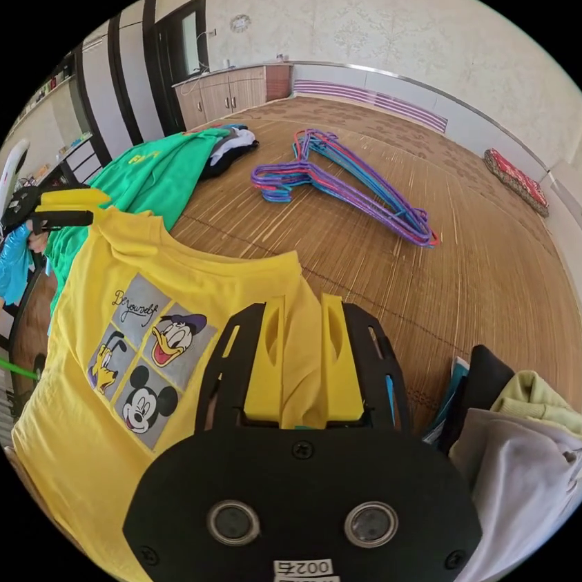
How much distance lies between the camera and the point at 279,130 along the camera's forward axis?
0.607 meters

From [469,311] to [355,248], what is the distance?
231 millimetres

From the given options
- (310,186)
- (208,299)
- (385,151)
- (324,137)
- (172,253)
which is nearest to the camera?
(208,299)

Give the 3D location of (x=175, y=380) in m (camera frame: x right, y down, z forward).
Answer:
(-0.137, 0.101, 0.188)

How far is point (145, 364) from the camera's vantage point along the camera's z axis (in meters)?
0.194

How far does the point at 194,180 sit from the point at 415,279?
1.564 feet

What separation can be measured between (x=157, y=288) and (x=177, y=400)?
0.512 ft

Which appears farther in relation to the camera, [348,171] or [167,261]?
[348,171]

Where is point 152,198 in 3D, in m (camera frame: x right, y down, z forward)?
(-0.293, -0.195, 0.322)

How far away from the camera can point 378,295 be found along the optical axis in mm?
254

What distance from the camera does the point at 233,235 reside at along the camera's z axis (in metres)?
0.304

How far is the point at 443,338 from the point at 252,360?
0.281 meters

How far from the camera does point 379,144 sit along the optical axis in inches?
22.33

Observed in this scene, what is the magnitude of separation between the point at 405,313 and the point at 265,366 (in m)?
0.239

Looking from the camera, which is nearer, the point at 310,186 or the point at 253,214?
the point at 253,214

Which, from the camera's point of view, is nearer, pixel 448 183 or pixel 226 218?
pixel 226 218

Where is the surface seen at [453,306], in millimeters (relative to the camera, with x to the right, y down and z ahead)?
(266, 22, 246)

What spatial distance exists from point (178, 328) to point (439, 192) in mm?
690

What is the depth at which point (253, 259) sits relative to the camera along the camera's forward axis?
262 mm

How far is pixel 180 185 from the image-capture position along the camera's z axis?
0.345 meters

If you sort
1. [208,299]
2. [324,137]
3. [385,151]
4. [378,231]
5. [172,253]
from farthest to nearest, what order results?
[385,151] → [324,137] → [378,231] → [172,253] → [208,299]

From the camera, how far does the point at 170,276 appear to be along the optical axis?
252 mm

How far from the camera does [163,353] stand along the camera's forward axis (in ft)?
0.663
